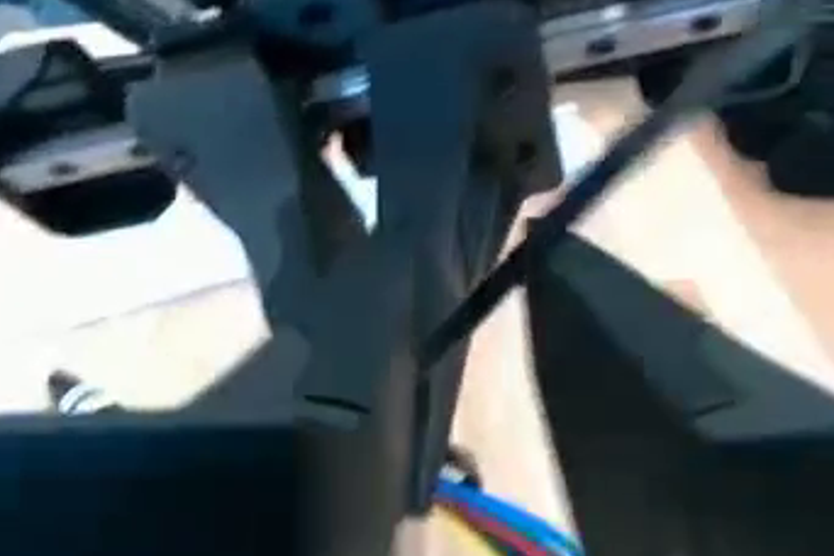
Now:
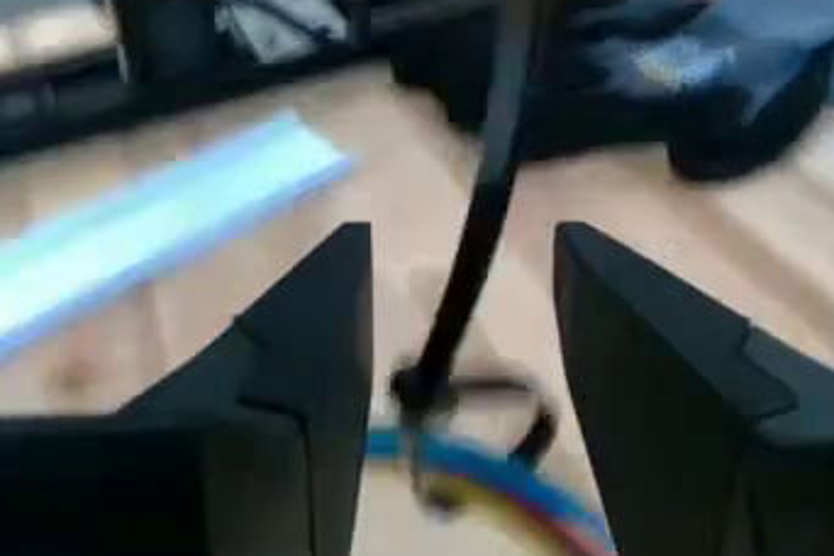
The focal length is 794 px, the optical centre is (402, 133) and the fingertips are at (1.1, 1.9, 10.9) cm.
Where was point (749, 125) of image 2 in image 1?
out of view
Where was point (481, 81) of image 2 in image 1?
[771, 106]
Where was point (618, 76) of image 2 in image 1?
out of view
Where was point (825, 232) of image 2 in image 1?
out of view
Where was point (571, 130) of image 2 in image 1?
out of view
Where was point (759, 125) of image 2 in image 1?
out of view
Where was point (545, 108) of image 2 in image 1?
[831, 140]
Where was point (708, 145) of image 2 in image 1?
out of view
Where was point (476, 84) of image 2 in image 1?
[765, 108]
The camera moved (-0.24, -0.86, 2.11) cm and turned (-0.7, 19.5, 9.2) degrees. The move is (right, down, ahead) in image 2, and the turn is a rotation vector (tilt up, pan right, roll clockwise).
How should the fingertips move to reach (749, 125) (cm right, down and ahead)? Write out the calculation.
In image 1: out of view, so can't triangulate
Estimated depth ≈ 33.2 cm
Right of the camera = (x − centre x) × depth ÷ focal length = (749 − 402) × 33.2 ÷ 794 = 14.5 cm
Down from the camera = (y − centre y) × depth ÷ focal length = (125 − 133) × 33.2 ÷ 794 = -0.3 cm
Offset = (right, down, depth) − fingertips = (14.5, -0.3, 33.2) − (1.1, 1.9, 10.9) = (13.4, -2.2, 22.3) cm
Would the fingertips close on that exact spot? no
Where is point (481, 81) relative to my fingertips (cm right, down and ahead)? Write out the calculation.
In image 1: (771, 106)
Lens distortion: small
Without the rotation = (771, 106) rotated by (0.7, -19.5, -9.2) degrees = (470, 66)
Disparity in y = 66 − 81 = -15 px
Pixels from centre = 66 − 133 = -67 px
Depth = (focal length × move down − pixels from centre × move ahead) ÷ disparity = (794 × (-0.86) − (-67) × 2.11) ÷ (-15) = (-682.84 − (-141.37)) ÷ (-15) = -541.47 ÷ (-15) = 36.1 cm
Right of the camera = (x − centre x) × depth ÷ focal length = (481 − 402) × 36.1 ÷ 794 = 3.6 cm
Down from the camera = (y − centre y) × depth ÷ focal length = (81 − 133) × 36.1 ÷ 794 = -2.4 cm
Offset = (right, down, depth) − fingertips = (3.6, -2.4, 36.1) − (1.1, 1.9, 10.9) = (2.5, -4.3, 25.2) cm
Would the fingertips close on that exact spot? no
